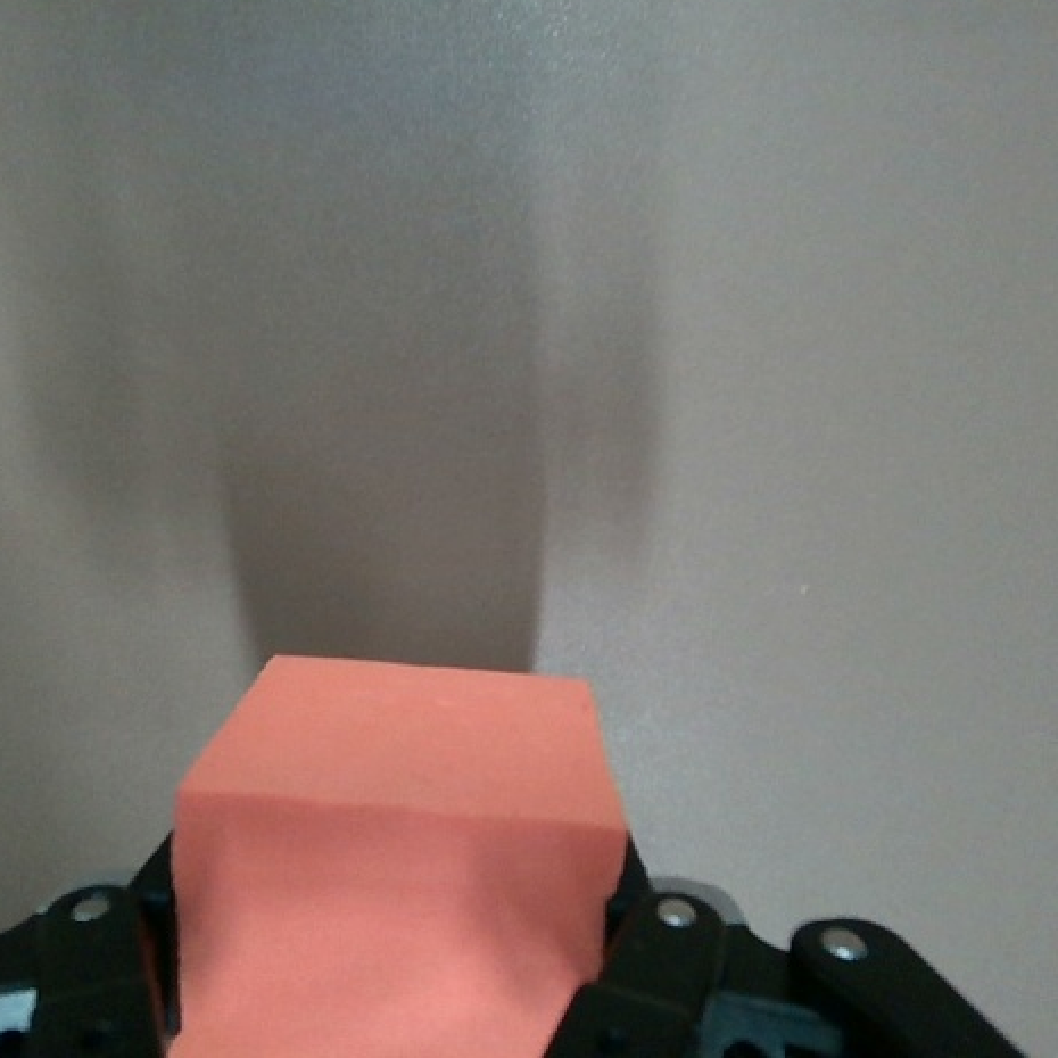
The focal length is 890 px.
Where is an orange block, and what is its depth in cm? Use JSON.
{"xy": [399, 836], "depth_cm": 11.8}
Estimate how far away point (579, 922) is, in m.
0.120
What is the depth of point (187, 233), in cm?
19.9
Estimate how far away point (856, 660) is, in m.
0.216
